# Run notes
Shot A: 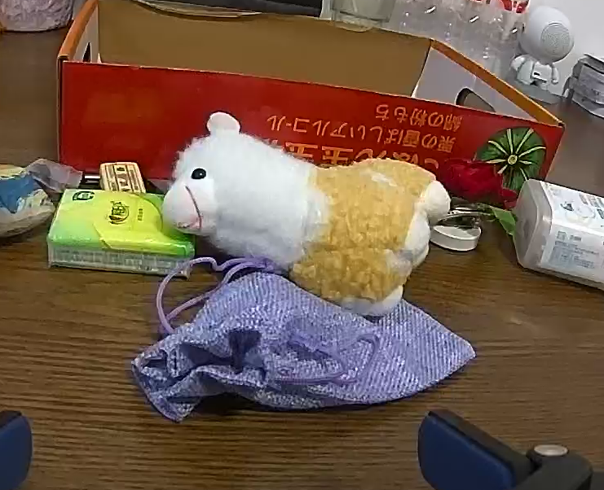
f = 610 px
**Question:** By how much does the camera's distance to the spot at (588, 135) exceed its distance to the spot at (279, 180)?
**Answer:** 0.449m

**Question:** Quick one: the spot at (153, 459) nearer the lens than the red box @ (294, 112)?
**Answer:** yes

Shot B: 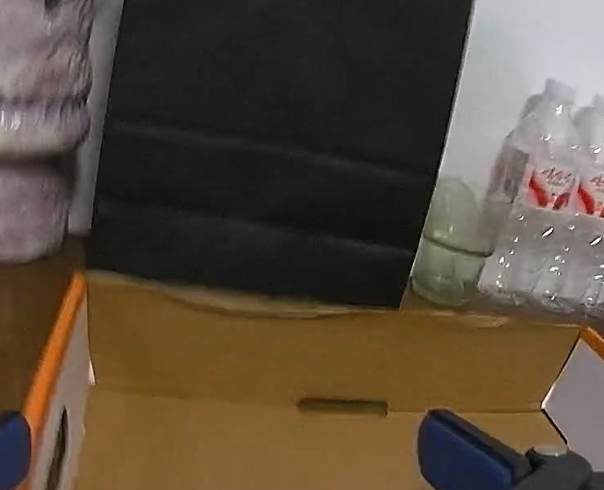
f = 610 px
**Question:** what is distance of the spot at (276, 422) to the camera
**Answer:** 0.340m

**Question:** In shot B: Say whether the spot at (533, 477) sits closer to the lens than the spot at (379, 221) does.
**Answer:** yes

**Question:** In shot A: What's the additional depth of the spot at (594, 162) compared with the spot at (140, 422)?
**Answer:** 0.398m

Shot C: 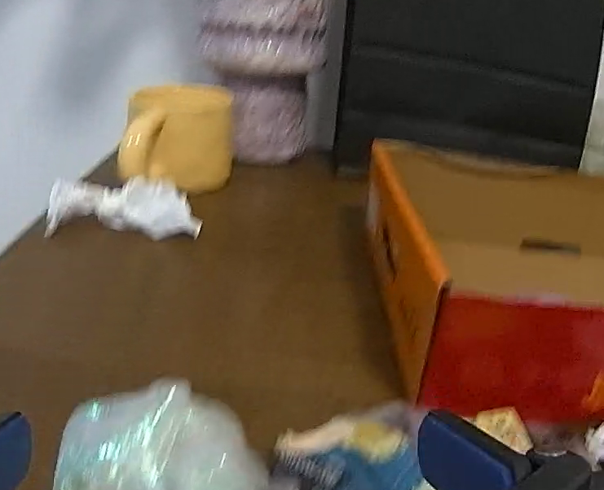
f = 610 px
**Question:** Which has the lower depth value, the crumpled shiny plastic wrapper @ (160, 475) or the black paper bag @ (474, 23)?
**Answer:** the crumpled shiny plastic wrapper

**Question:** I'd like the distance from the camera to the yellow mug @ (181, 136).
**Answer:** 0.495m

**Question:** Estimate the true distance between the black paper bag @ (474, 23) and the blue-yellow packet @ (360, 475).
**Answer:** 0.472m

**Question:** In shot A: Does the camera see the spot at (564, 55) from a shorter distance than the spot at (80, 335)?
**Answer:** no

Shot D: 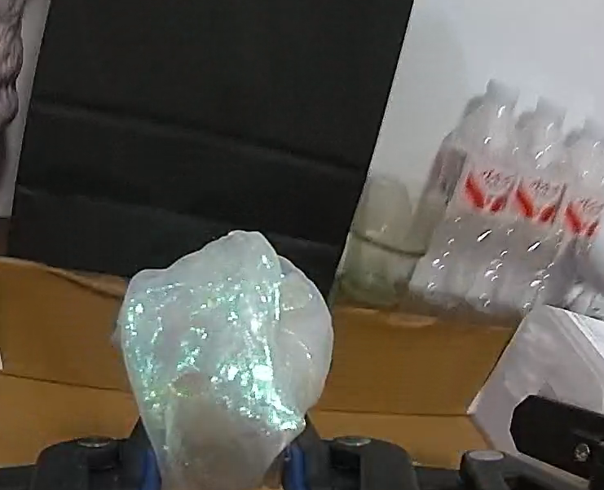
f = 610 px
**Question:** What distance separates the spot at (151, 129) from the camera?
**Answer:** 0.417m

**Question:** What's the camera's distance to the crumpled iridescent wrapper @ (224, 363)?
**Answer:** 0.118m

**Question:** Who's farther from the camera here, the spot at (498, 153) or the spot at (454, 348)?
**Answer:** the spot at (498, 153)

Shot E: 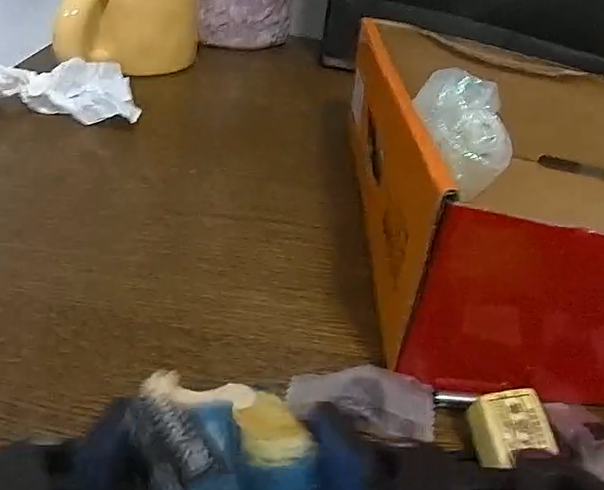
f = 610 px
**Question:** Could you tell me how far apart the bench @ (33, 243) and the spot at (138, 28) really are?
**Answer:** 0.222m

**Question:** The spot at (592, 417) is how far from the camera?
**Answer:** 0.187m

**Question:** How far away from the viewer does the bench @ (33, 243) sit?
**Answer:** 0.233m

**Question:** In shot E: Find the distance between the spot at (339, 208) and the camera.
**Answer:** 0.294m

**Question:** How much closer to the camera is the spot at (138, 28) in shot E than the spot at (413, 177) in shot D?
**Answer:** 0.202m

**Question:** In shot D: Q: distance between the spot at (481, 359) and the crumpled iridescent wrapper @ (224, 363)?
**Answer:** 0.305m

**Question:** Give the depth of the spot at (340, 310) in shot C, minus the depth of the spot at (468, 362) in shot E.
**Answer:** 0.178m

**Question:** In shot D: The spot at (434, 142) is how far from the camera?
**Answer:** 0.588m

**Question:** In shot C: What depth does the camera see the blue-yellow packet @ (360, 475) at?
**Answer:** 0.205m

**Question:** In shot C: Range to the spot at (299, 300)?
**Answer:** 0.371m

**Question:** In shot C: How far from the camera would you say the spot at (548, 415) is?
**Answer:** 0.273m

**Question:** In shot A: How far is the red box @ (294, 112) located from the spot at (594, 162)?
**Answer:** 0.411m

